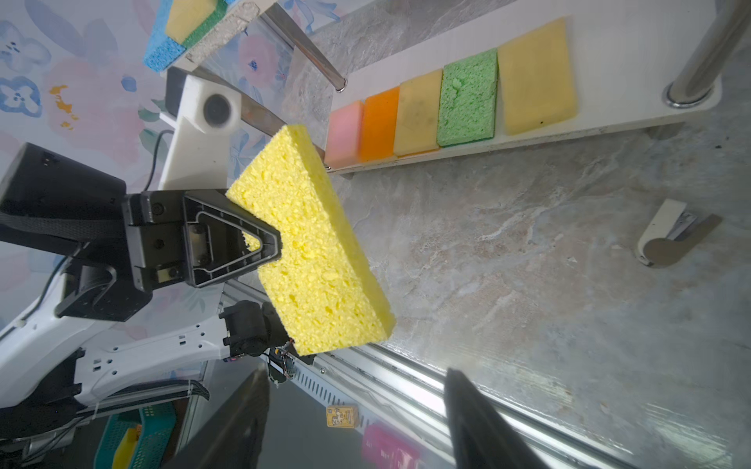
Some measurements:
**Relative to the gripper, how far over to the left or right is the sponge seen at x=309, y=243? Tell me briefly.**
Probably 1.2 inches left.

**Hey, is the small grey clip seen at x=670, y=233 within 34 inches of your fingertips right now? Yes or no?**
yes

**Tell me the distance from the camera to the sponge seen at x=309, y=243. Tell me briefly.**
About 5.9 inches.

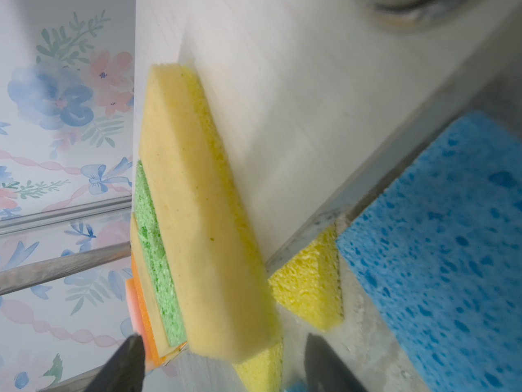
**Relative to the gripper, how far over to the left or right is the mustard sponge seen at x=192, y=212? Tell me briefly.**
Probably 0.6 inches left.

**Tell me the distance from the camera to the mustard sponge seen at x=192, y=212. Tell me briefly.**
About 4.5 inches.

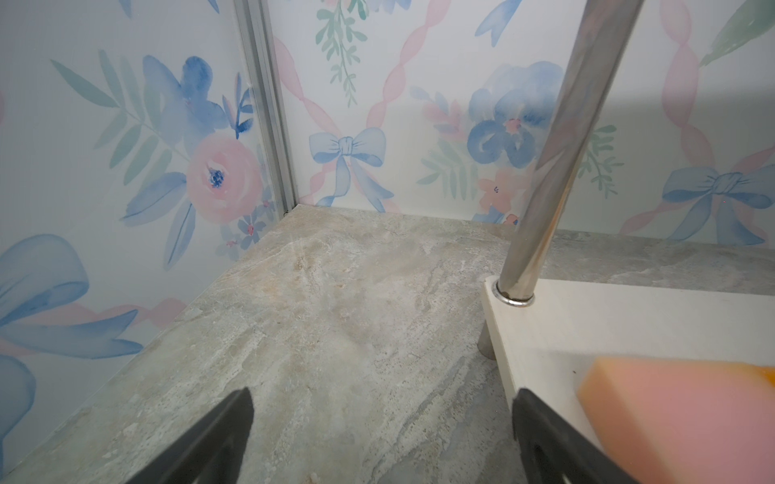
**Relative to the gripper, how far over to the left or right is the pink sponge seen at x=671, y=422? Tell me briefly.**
Probably 4.5 inches right.

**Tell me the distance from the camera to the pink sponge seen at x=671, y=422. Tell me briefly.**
About 4.2 inches.

